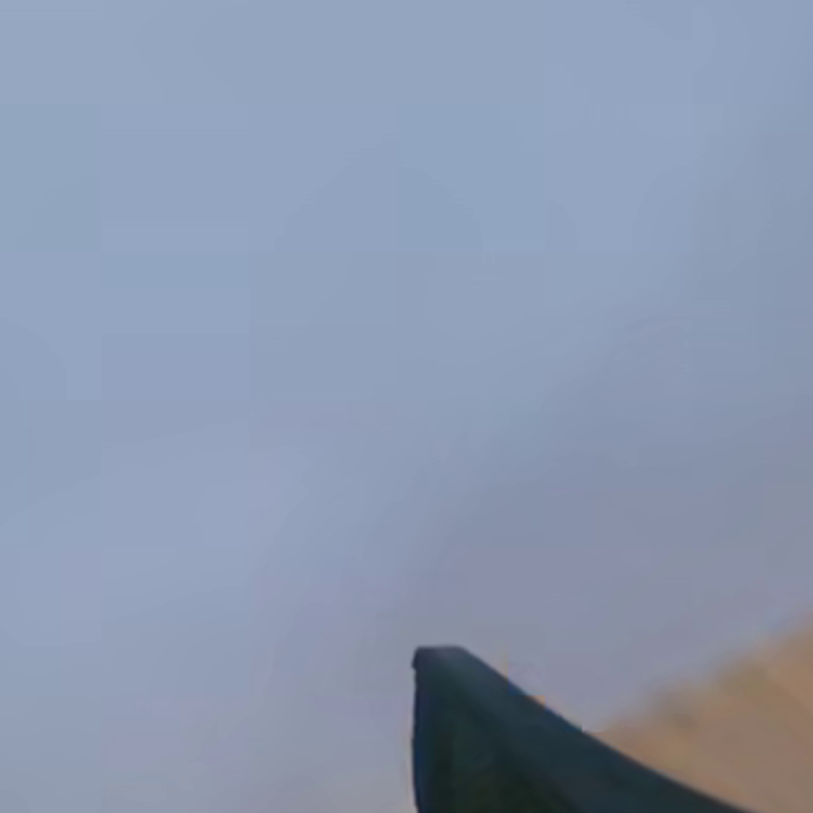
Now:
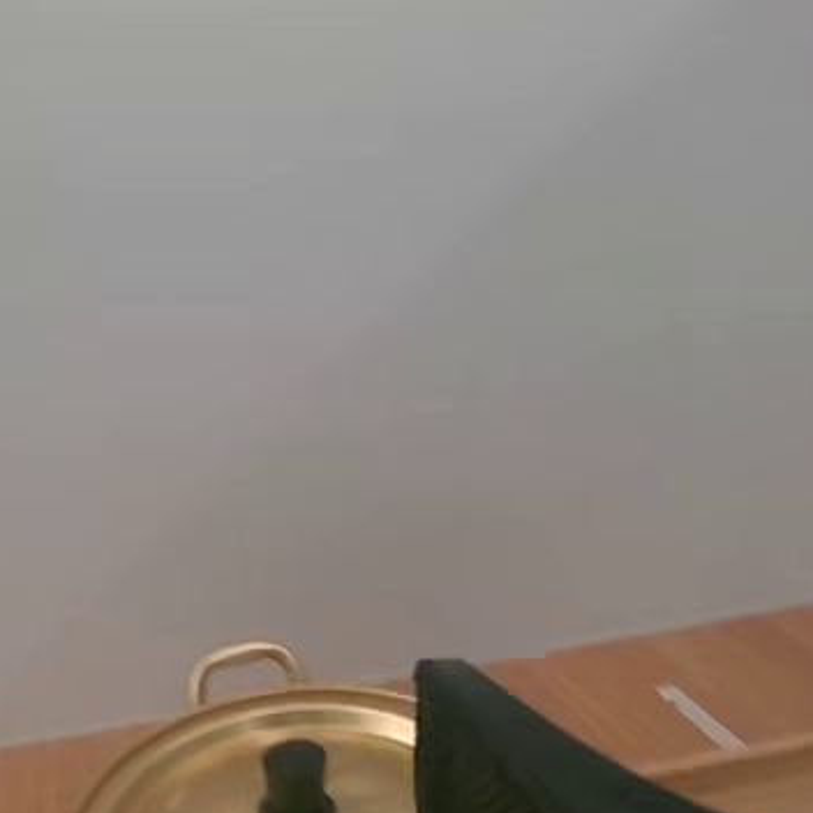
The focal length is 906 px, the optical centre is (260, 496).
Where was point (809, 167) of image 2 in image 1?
out of view
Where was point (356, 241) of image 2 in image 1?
[525, 306]
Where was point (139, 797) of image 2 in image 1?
out of view
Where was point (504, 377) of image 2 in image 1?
[742, 404]
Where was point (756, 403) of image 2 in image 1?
out of view
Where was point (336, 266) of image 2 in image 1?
[498, 351]
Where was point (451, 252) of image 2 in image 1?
[666, 271]
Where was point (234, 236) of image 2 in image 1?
[340, 366]
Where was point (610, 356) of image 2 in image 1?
out of view
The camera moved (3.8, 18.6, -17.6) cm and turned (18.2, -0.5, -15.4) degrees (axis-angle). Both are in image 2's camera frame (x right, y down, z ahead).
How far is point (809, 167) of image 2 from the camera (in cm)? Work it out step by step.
Same point in image 1: out of view, so can't triangulate
Estimated depth ≈ 48.9 cm
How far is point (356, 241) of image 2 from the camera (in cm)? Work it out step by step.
Same point in image 1: (525, 306)
Lens distortion: small
Corrected for the turn = (525, 306) rotated by (-18.2, 0.5, 15.4) degrees = (535, 672)
Parallax in y = 672 − 241 = 431 px
Pixels from centre = 672 − 496 = 176 px
Depth = (focal length × move down − pixels from centre × move ahead) / parallax = (906 × 18.6 − 176 × (-17.6)) / 431 = (16851.6 − (-3097.6)) / 431 = 19949.2 / 431 = 46.3 cm
